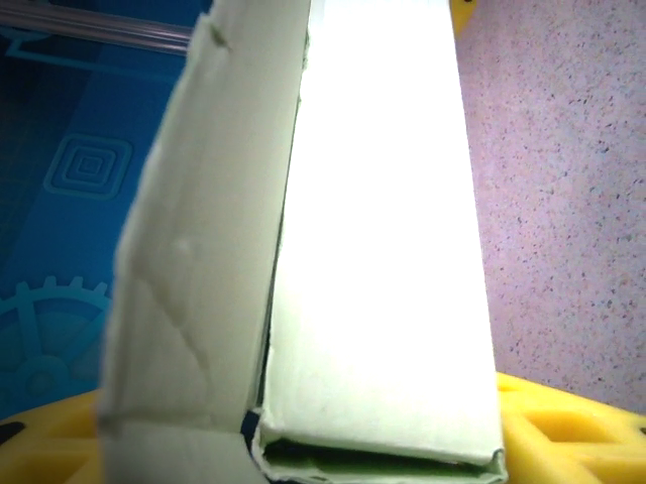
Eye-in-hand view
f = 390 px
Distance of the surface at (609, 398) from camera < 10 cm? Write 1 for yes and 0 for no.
0
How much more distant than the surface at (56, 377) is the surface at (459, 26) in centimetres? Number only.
9.8
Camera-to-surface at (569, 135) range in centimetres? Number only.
28.8
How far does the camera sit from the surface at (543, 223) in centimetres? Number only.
30.4
